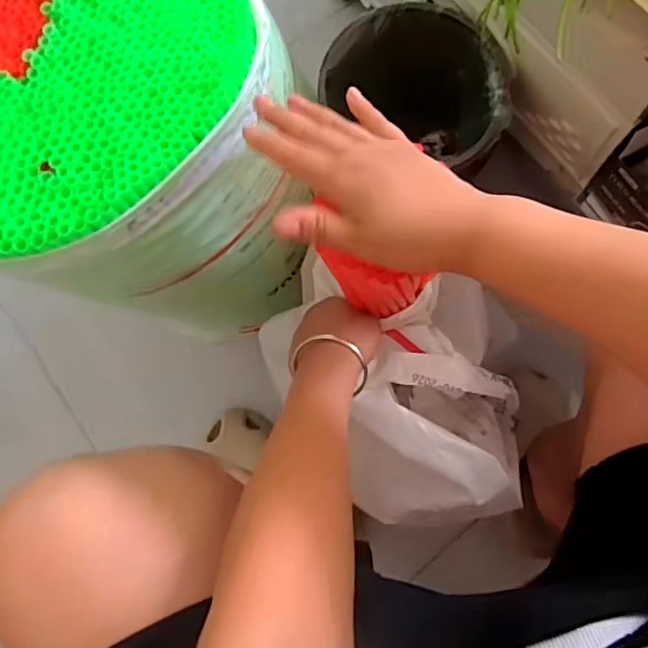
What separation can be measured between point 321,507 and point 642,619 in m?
0.214

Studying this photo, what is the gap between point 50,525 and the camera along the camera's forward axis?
0.410 meters

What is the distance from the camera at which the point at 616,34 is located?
0.459 metres

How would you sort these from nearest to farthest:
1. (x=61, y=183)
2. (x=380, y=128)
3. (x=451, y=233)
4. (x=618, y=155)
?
(x=451, y=233) → (x=380, y=128) → (x=61, y=183) → (x=618, y=155)

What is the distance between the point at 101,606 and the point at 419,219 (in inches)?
12.23

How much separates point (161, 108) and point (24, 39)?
0.124 metres

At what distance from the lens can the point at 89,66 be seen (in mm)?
422

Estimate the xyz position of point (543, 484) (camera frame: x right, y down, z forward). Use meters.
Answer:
(0.277, 0.196, 0.698)

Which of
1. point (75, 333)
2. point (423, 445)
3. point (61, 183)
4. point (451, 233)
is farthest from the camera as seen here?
point (75, 333)

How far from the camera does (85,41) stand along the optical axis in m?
0.427

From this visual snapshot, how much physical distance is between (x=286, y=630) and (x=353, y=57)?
2.022ft

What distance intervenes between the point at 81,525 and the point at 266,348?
34.3cm

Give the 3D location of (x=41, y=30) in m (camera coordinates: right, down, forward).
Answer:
(-0.200, -0.216, 0.434)

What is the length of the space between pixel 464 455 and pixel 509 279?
239 mm

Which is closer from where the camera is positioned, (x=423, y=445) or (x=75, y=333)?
(x=423, y=445)

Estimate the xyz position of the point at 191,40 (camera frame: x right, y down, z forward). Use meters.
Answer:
(-0.093, -0.207, 0.415)

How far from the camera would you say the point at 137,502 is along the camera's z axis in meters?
0.428

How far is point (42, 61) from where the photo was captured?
1.403ft

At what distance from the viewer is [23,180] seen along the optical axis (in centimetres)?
41.2

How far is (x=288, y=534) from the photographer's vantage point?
360 millimetres

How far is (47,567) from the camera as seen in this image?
0.403 metres

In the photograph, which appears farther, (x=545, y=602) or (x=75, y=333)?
(x=75, y=333)

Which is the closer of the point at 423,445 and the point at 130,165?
the point at 130,165
